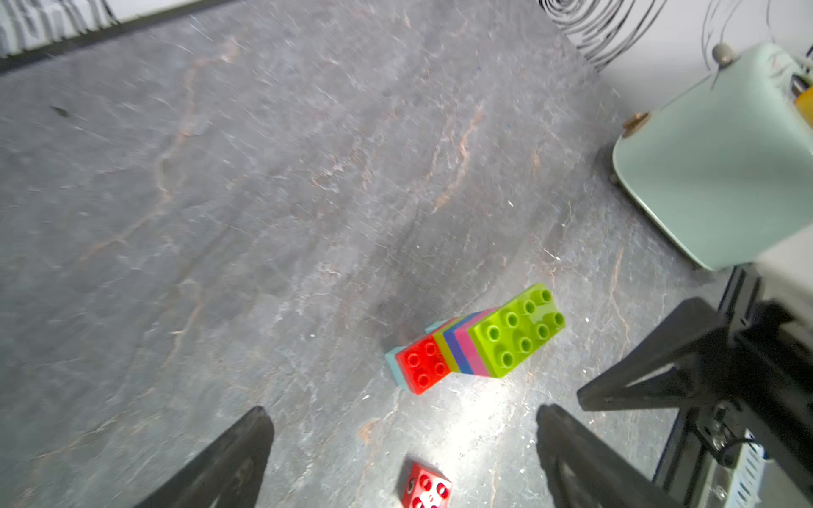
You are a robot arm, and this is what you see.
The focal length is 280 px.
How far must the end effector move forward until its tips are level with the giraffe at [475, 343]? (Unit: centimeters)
7.2
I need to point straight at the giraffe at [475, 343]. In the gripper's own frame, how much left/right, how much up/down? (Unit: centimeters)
4.4 to the right; 3.7 down
